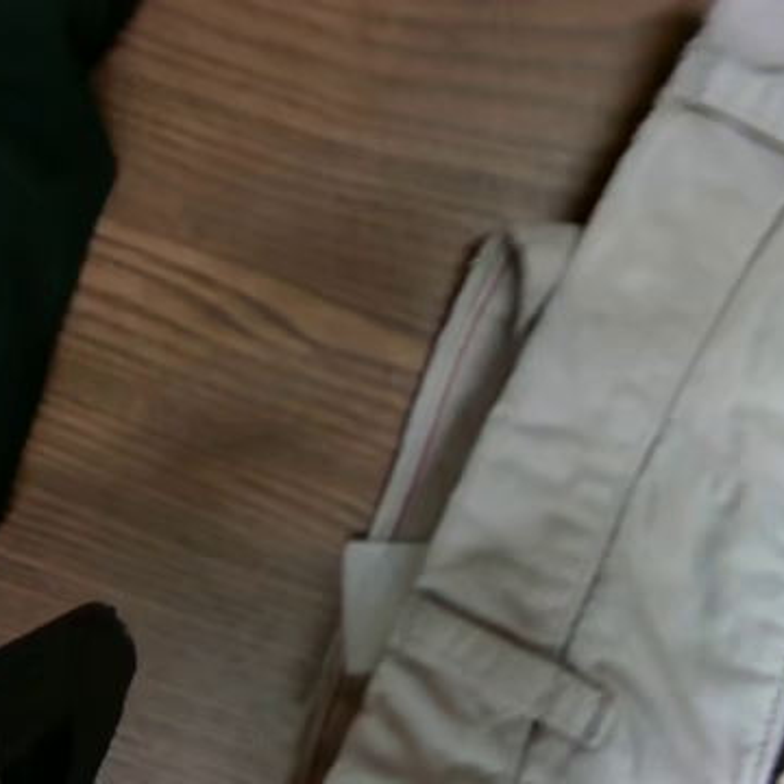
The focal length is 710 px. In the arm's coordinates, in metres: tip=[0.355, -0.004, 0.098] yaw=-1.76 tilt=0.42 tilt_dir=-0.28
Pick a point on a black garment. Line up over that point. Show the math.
Black garment: at (5, 55)
Where the gripper would land: (445, 506)
Offset right in the picture ≈ -0.113 m
Offset up in the picture ≈ 0.115 m
Picture right, in the arm's axes = (cos(yaw), sin(yaw)) = (cos(-1.76), sin(-1.76)) = (-0.188, -0.982)
Picture up, in the arm's axes = (-sin(yaw), cos(yaw)) = (0.982, -0.188)
Move = offset right * picture right + offset up * picture up = -0.113 * (-0.188, -0.982) + 0.115 * (0.982, -0.188) = (0.134, 0.089) m
Goal = tip + move = (0.355, -0.004) + (0.134, 0.089) = (0.489, 0.085) m
Length of the move = sqrt(0.134^2 + 0.089^2) = 0.161 m
Already lined up (within 0.02 m)? 0.161 >= 0.02, so no
